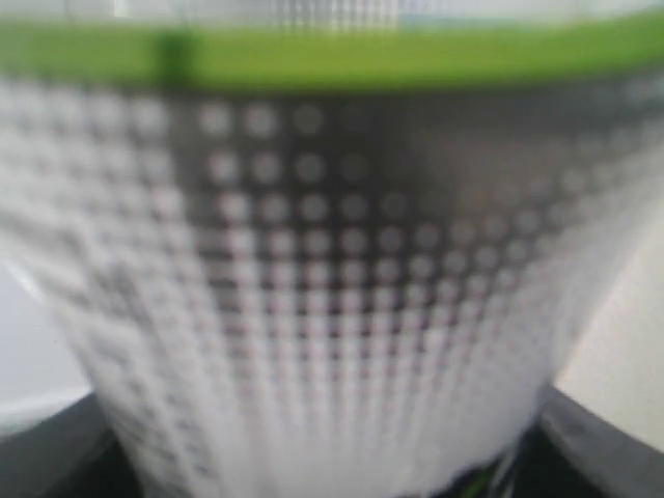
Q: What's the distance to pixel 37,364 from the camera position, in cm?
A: Around 17.5 centimeters
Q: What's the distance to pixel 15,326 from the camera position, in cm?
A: Around 18.8 centimeters
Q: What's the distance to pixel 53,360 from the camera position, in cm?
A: Around 17.7 centimeters
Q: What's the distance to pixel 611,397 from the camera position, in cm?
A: Around 17.1 centimeters
